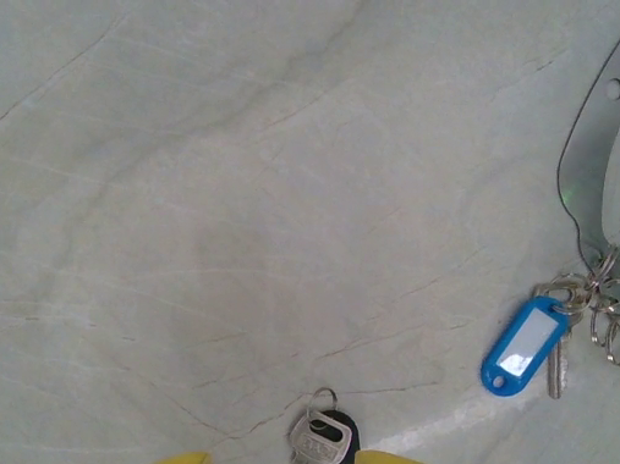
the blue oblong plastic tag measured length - 4.9 cm
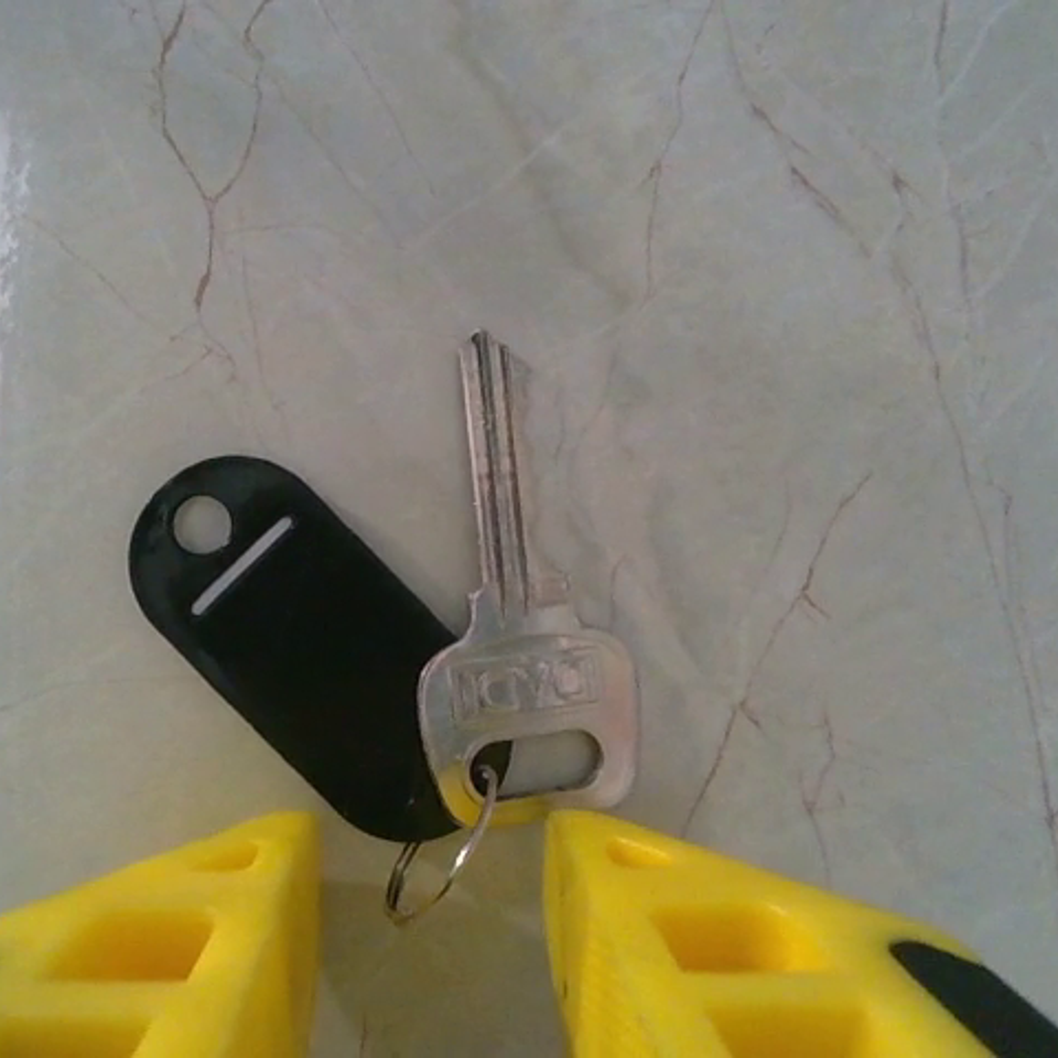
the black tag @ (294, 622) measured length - 4.0 cm
